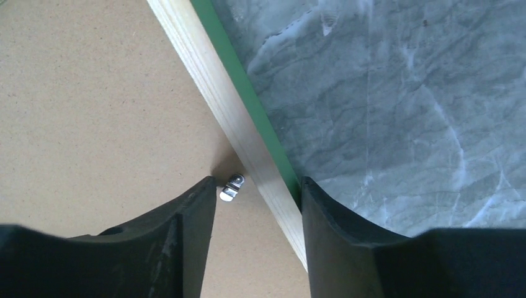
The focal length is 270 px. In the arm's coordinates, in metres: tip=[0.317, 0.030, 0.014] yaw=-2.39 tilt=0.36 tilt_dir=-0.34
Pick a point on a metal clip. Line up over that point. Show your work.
Metal clip: pixel (236, 180)
Going straight down, the gripper lands at: (257, 181)
Gap right in the image: about -0.011 m
Gap up in the image: about 0.002 m
Image right, in the arm's axes = (cos(yaw), sin(yaw)) = (cos(-2.39), sin(-2.39)) = (-0.731, -0.683)
Image up, in the arm's axes = (-sin(yaw), cos(yaw)) = (0.683, -0.731)
Move = gap right * image right + gap up * image up = -0.011 * (-0.731, -0.683) + 0.002 * (0.683, -0.731) = (0.009, 0.006) m
New position = tip + move = (0.317, 0.030) + (0.009, 0.006) = (0.326, 0.036) m
Distance to move = sqrt(0.009^2 + 0.006^2) = 0.011 m
Lined up before moving (within 0.02 m)? 0.011 < 0.02, so yes
